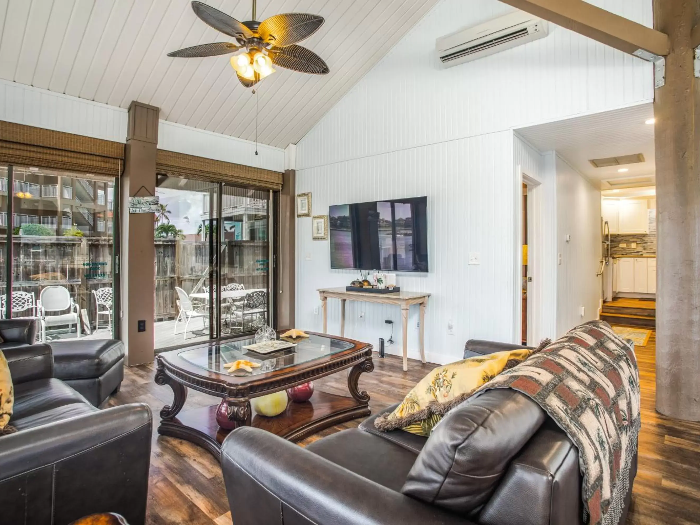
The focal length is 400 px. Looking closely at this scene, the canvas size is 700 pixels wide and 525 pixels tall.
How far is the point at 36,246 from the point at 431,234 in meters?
4.06

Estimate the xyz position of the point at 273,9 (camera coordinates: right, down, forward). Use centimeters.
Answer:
(-73, -240, 373)

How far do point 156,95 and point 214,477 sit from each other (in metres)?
3.81

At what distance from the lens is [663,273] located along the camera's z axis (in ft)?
9.83

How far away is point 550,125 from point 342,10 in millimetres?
2363

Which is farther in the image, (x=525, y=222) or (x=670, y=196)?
(x=525, y=222)

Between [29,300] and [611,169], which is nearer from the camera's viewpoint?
[29,300]

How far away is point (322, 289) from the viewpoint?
5135 millimetres

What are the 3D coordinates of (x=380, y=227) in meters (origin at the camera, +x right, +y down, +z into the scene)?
(0.36, -0.41, 4.70)

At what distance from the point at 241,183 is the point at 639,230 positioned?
25.5 ft

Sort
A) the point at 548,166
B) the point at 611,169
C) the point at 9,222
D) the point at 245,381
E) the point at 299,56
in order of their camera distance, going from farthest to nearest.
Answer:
the point at 611,169 → the point at 548,166 → the point at 9,222 → the point at 299,56 → the point at 245,381

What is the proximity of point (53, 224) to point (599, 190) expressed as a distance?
823cm

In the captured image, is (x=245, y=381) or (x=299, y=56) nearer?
(x=245, y=381)

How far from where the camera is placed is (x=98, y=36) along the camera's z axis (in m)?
3.38

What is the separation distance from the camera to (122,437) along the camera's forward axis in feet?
4.63

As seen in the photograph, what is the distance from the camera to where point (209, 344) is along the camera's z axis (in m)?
2.99

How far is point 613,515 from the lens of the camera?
1148 millimetres

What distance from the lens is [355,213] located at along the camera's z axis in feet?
16.1

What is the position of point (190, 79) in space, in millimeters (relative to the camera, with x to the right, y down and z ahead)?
(-1694, -1934, 4126)

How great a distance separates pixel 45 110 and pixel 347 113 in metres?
3.29

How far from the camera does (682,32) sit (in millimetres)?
2923

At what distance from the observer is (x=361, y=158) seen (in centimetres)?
505

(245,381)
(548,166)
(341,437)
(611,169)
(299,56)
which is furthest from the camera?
(611,169)
